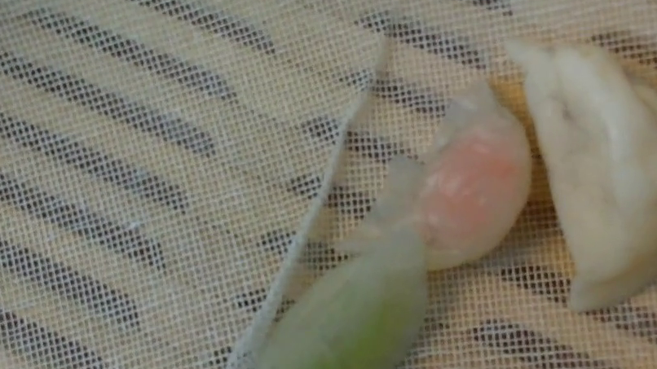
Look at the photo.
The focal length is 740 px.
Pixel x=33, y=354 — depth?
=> Close to 16 centimetres.
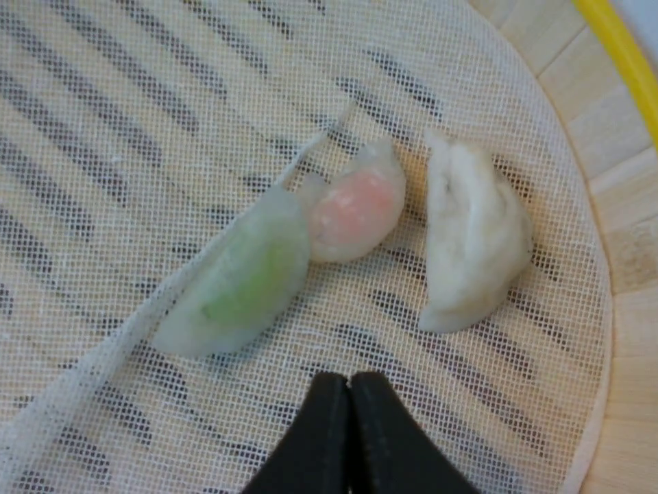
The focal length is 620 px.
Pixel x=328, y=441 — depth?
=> Close to 8 centimetres.
